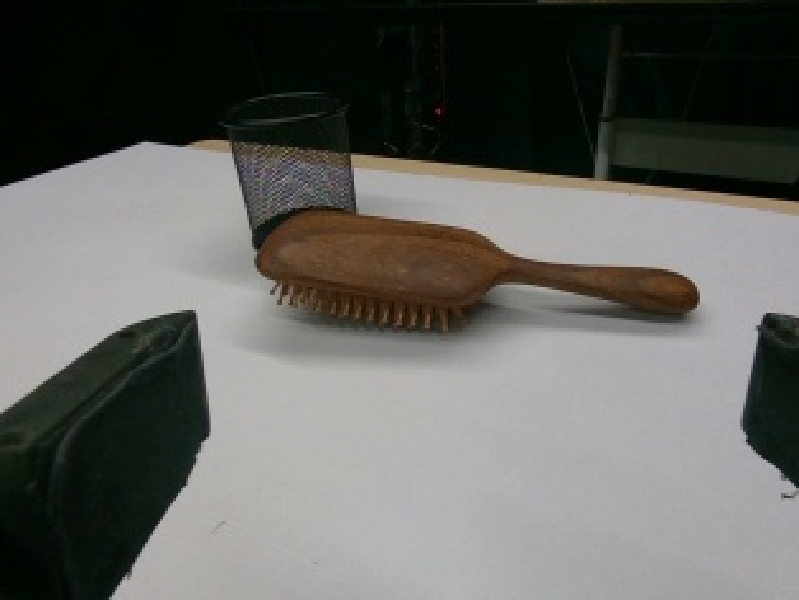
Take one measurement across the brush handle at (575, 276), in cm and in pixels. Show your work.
Physical size ≈ 9.9 cm
Endpoints: (509, 266), (697, 297)
Size in pixels = √((697 - 509)² + (297 - 266)²) = 191 px
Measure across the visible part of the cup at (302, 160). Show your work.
Physical size ≈ 7.6 cm
Endpoints: (241, 176), (350, 149)
Size in pixels = √((350 - 241)² + (176 - 149)²) = 112 px
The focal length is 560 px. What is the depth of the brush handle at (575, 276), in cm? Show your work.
Distance = focal length × physical size / size in pixels = 560 × 9.9 / 191 = 29.0 cm
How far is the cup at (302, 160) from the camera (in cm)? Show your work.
Distance = focal length × physical size / size in pixels = 560 × 7.6 / 112 = 38.0 cm
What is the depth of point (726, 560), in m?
0.181
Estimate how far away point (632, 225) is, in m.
0.407
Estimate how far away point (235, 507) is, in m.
0.212
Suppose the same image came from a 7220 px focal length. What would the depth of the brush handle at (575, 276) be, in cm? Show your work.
Distance = focal length × physical size / size in pixels = 7220 × 9.9 / 191 = 374.2 cm
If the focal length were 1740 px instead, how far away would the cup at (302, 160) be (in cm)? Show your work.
Distance = focal length × physical size / size in pixels = 1740 × 7.6 / 112 = 118.1 cm
